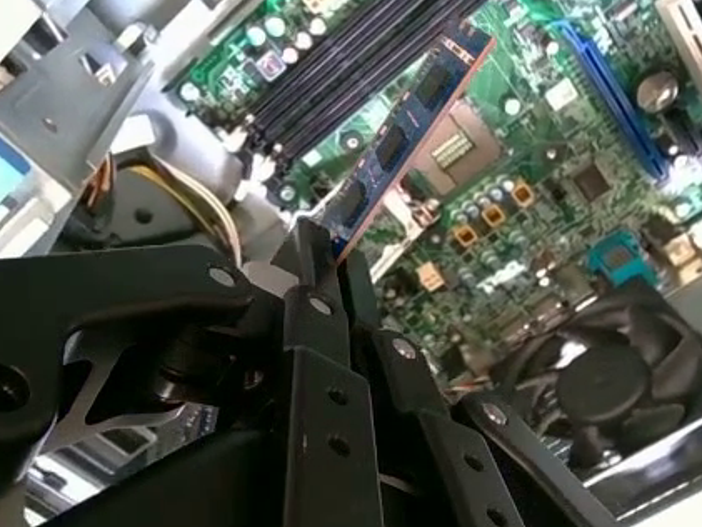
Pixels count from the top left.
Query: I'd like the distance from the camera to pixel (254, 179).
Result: Around 34.0 centimetres.
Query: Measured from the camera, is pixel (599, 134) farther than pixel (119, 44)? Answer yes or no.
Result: yes
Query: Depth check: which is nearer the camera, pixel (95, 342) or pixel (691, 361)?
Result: Pixel (95, 342) is nearer the lens.
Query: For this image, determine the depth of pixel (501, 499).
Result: Roughly 8.6 centimetres from the viewpoint.
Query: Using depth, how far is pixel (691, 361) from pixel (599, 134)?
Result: 12.8 centimetres
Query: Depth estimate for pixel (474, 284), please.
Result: Estimated at 39.3 centimetres.
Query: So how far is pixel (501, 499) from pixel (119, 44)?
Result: 28.0 centimetres or so.
